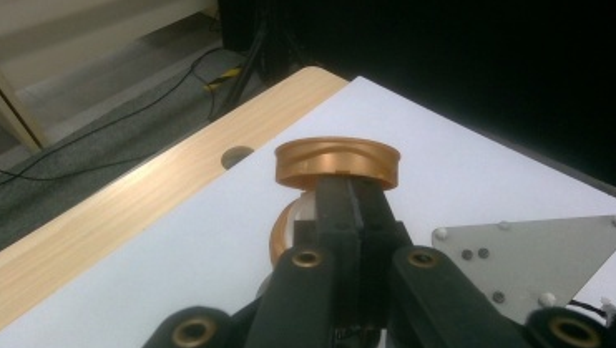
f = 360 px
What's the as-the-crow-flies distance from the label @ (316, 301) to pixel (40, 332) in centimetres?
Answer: Label not found.
Where in the image do you see a wooden strip, and how far from the camera (in centimetres)?
Answer: (125, 212), 43 cm
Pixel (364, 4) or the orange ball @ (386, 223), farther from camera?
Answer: Not in frame.
